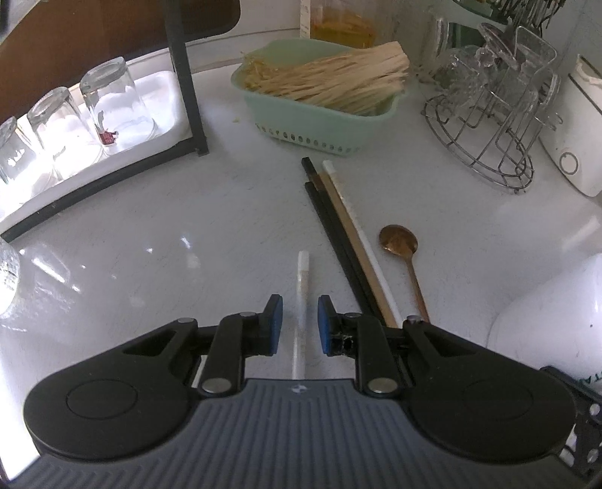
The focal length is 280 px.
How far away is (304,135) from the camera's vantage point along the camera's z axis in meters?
0.227

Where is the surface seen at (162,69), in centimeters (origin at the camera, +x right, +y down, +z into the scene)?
(-18.0, -21.8, 28.8)

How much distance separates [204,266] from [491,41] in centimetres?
34.7

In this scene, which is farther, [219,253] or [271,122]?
[271,122]

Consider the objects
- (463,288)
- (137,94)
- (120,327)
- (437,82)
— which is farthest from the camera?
(437,82)

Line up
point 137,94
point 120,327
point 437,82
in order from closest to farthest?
point 120,327 → point 137,94 → point 437,82

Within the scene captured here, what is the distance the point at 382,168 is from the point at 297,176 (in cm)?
8.0

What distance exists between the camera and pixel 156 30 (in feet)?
0.602

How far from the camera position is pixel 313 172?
0.234 meters

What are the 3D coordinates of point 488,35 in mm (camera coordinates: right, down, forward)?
(198, -213, 188)

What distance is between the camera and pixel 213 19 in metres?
0.203

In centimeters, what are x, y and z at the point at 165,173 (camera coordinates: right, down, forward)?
(-12.3, -5.7, 23.1)

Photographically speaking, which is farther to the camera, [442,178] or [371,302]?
[442,178]

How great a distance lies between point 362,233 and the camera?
0.689ft

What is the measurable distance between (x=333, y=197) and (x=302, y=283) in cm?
7.6

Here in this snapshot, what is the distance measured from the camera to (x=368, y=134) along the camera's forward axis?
0.683ft

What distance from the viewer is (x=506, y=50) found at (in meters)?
0.187

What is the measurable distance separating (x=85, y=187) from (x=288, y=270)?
205mm

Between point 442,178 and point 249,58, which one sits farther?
point 442,178

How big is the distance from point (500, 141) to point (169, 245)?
1.330 ft

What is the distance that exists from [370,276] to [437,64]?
261 mm

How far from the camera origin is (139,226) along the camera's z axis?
0.204 meters

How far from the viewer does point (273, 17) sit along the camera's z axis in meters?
0.295
